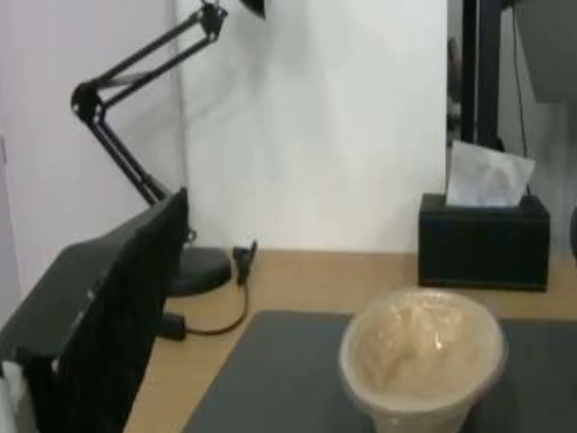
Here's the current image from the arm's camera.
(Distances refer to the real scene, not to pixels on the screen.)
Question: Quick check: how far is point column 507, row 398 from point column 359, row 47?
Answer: 0.58 meters

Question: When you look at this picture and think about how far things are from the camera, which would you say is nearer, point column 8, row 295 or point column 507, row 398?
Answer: point column 507, row 398

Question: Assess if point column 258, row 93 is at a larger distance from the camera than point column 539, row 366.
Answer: yes

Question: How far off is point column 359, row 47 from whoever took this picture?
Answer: 0.93 meters

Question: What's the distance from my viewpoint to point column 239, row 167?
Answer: 1.03 meters

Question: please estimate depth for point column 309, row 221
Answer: 1.00 meters

